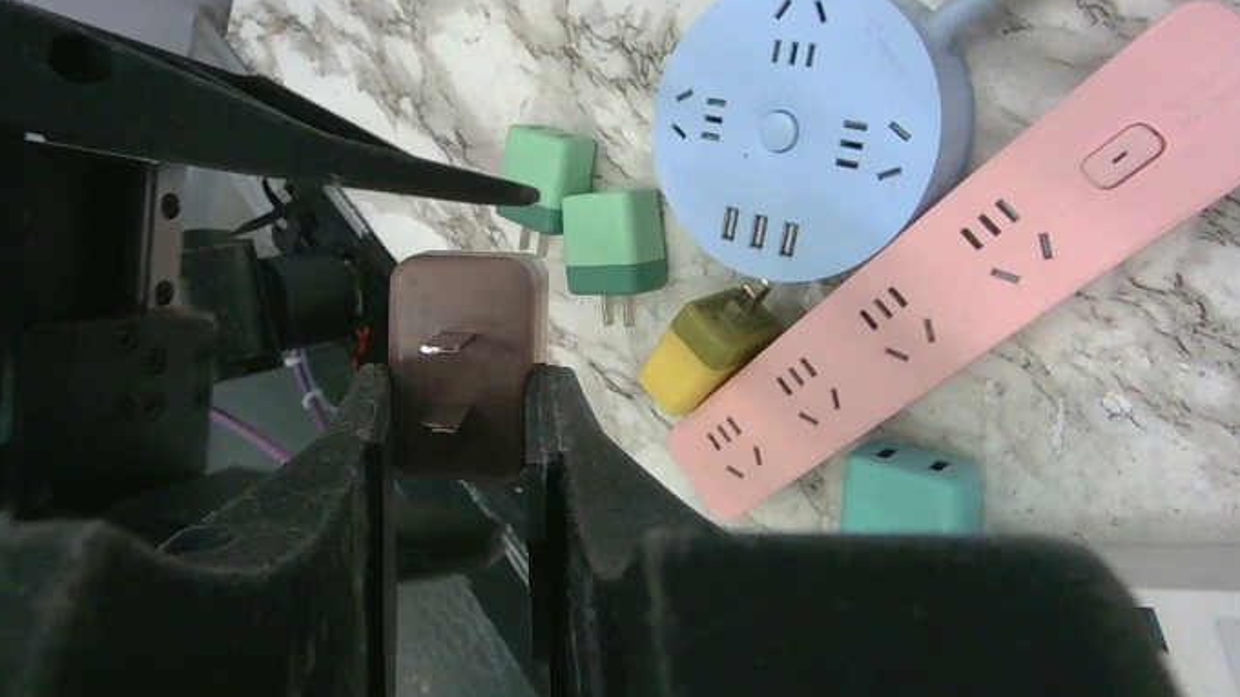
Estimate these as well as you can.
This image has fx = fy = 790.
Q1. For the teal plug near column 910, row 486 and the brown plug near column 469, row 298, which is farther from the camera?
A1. teal plug

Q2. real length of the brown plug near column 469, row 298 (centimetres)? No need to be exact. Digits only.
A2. 4

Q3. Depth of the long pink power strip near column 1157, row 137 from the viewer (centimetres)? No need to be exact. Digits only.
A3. 20

